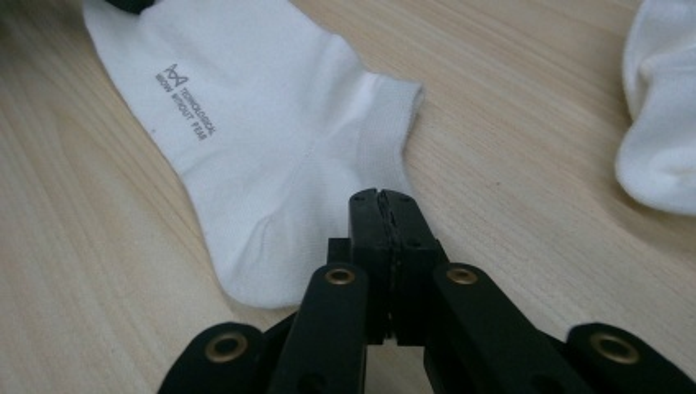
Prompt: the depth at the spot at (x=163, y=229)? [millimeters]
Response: 122

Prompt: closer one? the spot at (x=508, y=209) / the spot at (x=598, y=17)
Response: spot at (x=508, y=209)

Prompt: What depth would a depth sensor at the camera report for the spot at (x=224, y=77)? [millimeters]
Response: 140

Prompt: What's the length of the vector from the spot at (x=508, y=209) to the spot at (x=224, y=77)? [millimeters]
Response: 116

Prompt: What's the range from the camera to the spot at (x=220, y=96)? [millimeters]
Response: 134

